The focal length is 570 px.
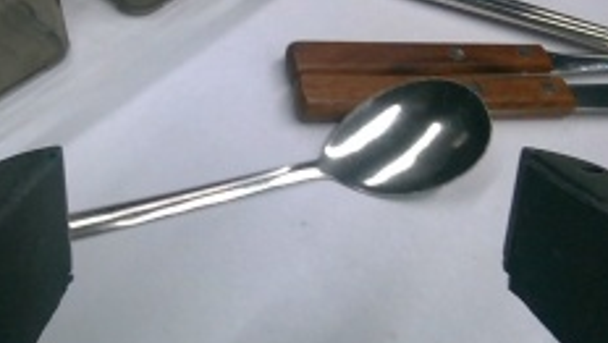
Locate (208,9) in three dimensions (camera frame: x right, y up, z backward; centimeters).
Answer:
(-3.9, 6.6, -22.5)

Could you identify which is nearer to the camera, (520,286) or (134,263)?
(520,286)

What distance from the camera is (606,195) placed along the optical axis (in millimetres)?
84

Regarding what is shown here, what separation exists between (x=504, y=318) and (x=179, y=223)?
0.308ft

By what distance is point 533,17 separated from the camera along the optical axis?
0.24 meters

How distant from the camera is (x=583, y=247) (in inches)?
3.33

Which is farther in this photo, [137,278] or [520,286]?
[137,278]

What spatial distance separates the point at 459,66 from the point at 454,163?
0.153 feet

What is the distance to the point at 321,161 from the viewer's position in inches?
7.33

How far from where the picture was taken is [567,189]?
0.09 metres

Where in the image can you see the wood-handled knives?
(428, 74)

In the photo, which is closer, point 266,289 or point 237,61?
point 266,289

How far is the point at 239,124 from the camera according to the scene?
19.1 cm

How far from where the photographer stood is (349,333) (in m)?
0.15

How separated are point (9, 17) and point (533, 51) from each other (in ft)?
0.61

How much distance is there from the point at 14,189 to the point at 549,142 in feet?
0.59

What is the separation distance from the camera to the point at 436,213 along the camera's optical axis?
0.598 feet

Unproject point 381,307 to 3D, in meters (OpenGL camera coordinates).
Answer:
(0.020, -0.037, -0.160)
